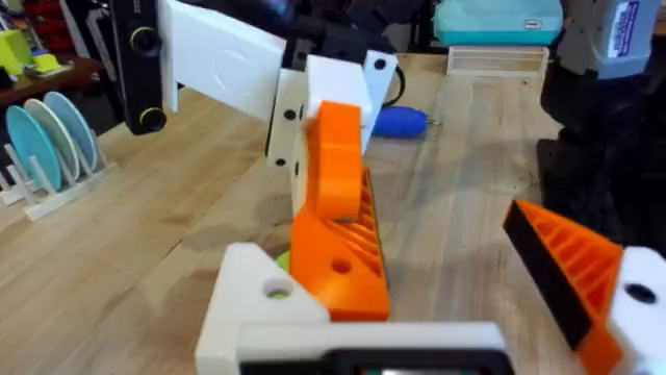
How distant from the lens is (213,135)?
63.7cm

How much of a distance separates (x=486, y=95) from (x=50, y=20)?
388.2 cm

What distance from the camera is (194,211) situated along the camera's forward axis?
1.540 feet

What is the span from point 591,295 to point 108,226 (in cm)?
48.8

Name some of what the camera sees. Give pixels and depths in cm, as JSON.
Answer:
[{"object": "white block", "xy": [261, 297], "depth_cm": 10.8}]

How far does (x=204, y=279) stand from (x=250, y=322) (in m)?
0.304

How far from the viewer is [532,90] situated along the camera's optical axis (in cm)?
71.1

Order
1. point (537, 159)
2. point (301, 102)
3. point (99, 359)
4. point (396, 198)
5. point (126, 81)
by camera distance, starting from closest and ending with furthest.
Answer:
point (301, 102) < point (126, 81) < point (99, 359) < point (396, 198) < point (537, 159)

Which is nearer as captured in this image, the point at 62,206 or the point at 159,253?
the point at 159,253

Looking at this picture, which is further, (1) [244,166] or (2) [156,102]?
(1) [244,166]

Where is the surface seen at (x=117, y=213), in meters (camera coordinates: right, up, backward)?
(-0.269, -0.027, -0.478)

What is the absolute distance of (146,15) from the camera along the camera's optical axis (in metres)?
0.253

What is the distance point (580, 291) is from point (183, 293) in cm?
34.0

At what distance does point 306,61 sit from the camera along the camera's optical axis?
213 millimetres

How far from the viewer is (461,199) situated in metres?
0.458

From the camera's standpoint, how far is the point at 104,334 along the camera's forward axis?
335 millimetres

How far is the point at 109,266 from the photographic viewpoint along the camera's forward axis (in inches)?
15.87

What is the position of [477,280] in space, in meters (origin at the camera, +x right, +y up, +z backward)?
(0.138, -0.084, -0.357)
